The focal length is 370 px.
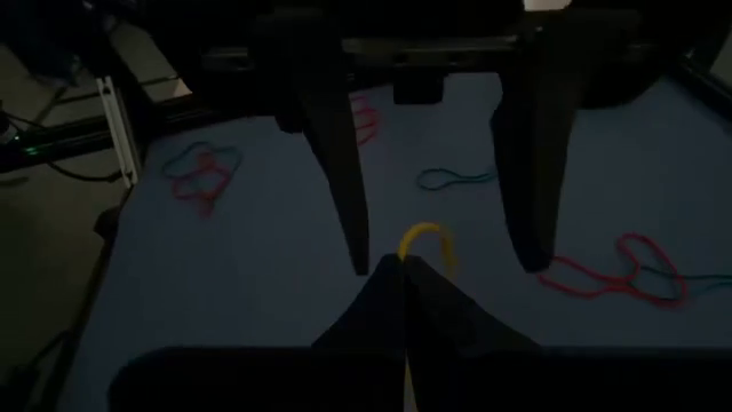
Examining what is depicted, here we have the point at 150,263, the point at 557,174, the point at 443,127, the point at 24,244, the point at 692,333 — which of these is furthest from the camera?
the point at 24,244

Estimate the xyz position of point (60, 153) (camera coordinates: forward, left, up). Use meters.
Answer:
(0.589, 0.494, 0.088)

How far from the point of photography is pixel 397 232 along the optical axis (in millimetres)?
385

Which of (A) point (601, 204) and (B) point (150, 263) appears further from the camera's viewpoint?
(B) point (150, 263)

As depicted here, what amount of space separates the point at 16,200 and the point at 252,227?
6.855 ft

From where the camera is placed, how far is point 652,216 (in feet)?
1.148

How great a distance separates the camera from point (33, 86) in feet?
9.065

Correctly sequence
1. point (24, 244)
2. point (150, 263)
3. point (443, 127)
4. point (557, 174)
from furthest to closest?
point (24, 244) → point (443, 127) → point (150, 263) → point (557, 174)

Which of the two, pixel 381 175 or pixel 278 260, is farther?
pixel 381 175

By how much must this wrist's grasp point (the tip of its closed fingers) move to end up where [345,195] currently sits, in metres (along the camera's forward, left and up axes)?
(0.002, 0.017, 0.023)

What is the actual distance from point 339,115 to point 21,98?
11.958ft

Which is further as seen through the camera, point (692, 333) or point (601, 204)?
point (601, 204)

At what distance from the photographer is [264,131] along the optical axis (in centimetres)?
53.4

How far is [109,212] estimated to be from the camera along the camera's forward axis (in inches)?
18.65

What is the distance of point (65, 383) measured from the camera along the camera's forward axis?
0.336 m

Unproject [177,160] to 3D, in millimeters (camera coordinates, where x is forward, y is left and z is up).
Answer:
(521, 269, 68)

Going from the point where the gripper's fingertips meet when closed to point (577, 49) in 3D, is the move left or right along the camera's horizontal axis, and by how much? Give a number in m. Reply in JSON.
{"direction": "right", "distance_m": 0.052}

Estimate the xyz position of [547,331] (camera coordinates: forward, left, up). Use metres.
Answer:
(0.298, -0.144, -0.099)

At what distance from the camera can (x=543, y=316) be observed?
0.307 m

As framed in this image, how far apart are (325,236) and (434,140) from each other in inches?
7.30

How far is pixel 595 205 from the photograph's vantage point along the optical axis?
36.9 cm

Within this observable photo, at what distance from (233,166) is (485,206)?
1.065 ft

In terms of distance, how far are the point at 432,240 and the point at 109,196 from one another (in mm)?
447

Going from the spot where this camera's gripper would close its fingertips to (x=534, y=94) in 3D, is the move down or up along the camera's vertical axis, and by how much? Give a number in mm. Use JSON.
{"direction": "up", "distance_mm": 52}

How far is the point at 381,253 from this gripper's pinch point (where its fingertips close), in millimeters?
264

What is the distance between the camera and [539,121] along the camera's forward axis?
105 mm

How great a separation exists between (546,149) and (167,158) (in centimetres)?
54.5
